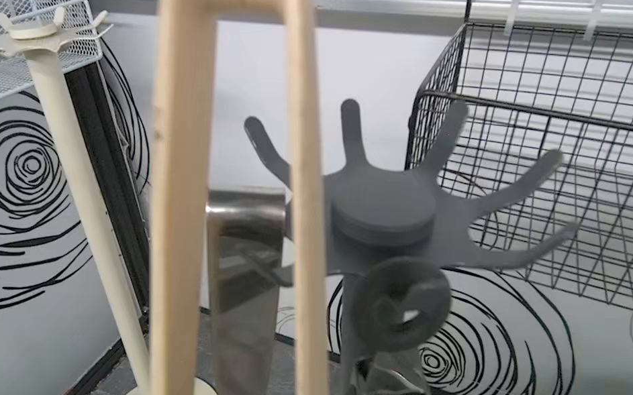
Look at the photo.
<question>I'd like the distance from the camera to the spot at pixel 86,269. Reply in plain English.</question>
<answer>Looking through the camera, the spot at pixel 86,269 is about 23.6 in away.</answer>
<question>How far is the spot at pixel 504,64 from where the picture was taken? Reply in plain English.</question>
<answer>The spot at pixel 504,64 is at a depth of 13.5 in.</answer>
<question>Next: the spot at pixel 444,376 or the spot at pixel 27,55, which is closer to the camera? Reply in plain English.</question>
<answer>Of the spot at pixel 444,376 and the spot at pixel 27,55, nearest the camera position is the spot at pixel 27,55.</answer>
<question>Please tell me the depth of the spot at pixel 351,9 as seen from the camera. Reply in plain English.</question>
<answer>The spot at pixel 351,9 lies at roughly 14.3 in from the camera.</answer>
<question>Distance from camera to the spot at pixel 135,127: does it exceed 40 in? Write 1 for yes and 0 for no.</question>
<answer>0</answer>
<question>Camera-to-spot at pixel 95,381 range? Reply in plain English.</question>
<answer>The z-distance from the camera to the spot at pixel 95,381 is 22.3 in.</answer>
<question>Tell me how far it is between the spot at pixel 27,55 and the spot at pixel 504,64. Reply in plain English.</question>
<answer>In the real scene, the spot at pixel 27,55 and the spot at pixel 504,64 are separated by 12.8 in, point to point.</answer>
